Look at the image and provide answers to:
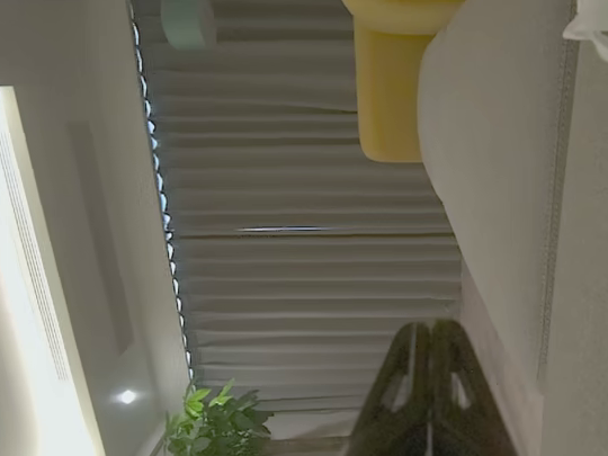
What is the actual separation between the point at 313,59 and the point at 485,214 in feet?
10.002

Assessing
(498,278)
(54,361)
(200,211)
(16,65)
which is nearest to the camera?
(498,278)

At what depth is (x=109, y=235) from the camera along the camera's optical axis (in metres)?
3.914

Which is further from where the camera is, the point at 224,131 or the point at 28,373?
the point at 224,131

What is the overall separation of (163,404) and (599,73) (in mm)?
4462

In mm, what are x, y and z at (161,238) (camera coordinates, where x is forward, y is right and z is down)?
(3992, -919, 82)

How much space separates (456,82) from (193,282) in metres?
3.208

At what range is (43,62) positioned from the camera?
333.4 cm

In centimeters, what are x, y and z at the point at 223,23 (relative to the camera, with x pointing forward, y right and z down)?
(364.0, -45.0, -120.9)

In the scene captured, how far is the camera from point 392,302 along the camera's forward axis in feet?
12.901

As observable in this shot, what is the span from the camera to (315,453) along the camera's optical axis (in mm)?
3720

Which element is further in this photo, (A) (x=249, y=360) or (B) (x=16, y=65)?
(A) (x=249, y=360)

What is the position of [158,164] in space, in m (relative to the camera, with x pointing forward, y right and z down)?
(3.913, -0.904, -0.389)

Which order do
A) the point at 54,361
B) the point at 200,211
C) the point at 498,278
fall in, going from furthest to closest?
the point at 200,211 → the point at 54,361 → the point at 498,278

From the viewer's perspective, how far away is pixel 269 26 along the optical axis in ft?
11.833

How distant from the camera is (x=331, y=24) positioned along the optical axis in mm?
3551

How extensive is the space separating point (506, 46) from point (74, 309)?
130.91 inches

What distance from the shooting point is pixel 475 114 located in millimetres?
843

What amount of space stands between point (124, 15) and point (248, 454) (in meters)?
2.736

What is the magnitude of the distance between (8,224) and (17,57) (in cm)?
83.6

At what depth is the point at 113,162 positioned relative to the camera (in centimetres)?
390.3

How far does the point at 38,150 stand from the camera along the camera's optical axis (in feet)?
10.732

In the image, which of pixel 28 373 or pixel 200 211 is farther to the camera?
pixel 200 211
